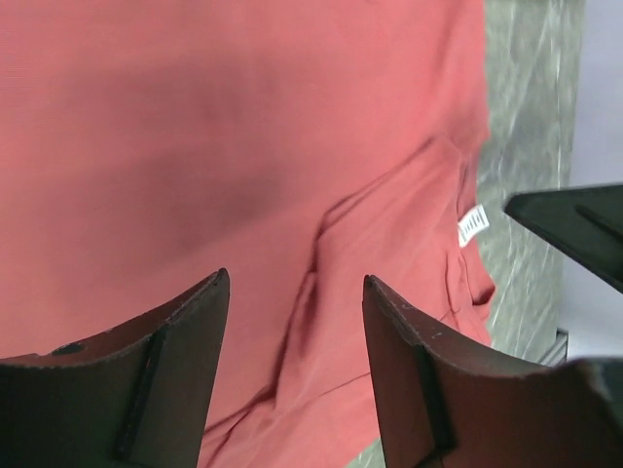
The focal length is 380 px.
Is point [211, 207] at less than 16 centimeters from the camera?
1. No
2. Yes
1
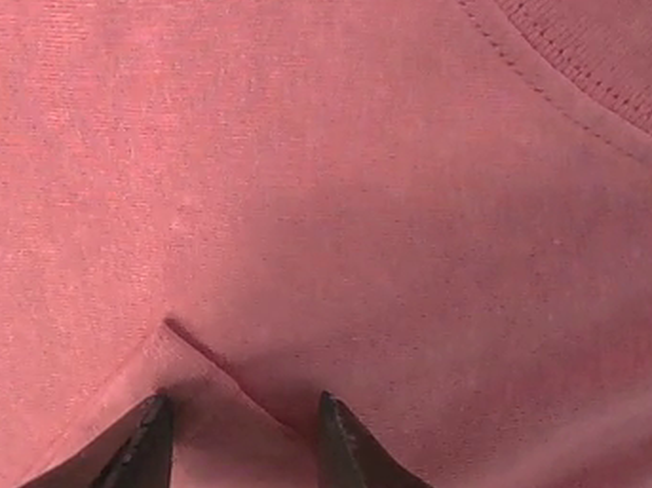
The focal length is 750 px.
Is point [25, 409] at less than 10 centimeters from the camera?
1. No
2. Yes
1
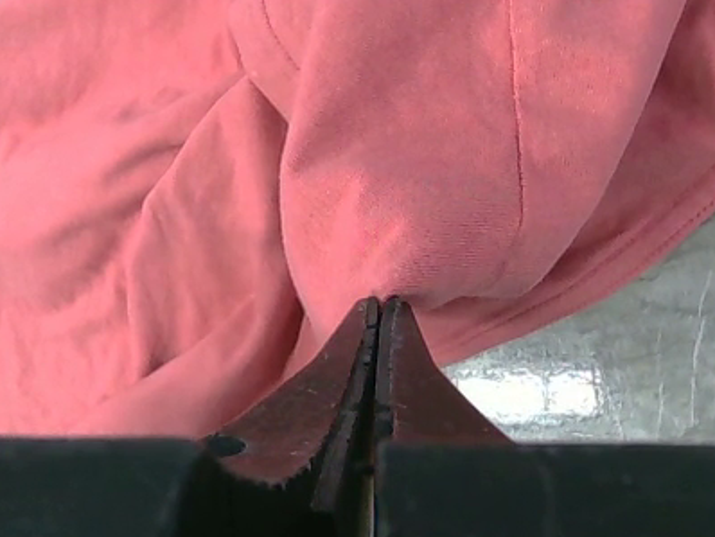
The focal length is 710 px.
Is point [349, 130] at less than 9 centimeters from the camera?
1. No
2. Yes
1
